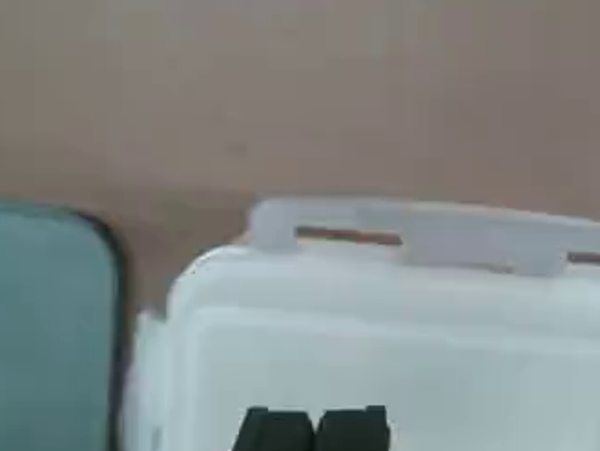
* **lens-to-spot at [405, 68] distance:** 0.346m
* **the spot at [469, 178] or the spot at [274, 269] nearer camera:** The spot at [274, 269]
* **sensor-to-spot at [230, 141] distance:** 0.359m
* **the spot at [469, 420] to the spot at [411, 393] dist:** 0.035m
